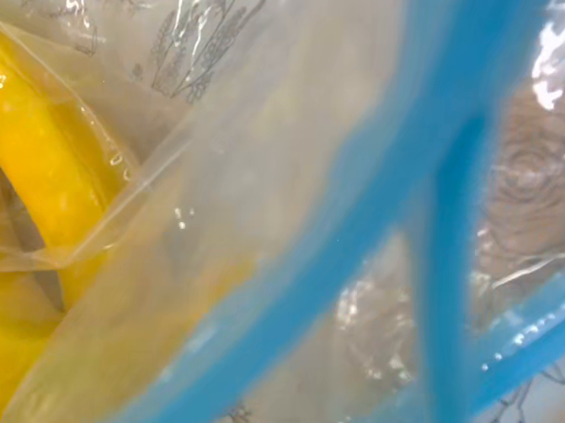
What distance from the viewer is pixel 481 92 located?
0.153 meters

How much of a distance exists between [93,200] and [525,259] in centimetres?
9.6

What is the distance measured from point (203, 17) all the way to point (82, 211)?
0.232 feet

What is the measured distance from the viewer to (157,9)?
18.1cm

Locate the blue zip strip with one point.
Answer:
(393, 113)

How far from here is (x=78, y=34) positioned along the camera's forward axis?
0.189m

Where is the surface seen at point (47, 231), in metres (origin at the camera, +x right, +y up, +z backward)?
(-0.060, -0.005, -0.138)

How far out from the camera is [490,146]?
150 millimetres

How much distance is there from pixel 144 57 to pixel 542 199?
10.9 centimetres

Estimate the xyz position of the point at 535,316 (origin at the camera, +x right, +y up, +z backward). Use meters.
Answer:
(0.048, -0.021, -0.142)

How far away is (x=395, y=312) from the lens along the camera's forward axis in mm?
149

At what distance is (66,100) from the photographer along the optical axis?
0.499ft

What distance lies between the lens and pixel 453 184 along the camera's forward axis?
5.94 inches

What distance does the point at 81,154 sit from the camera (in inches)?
5.69
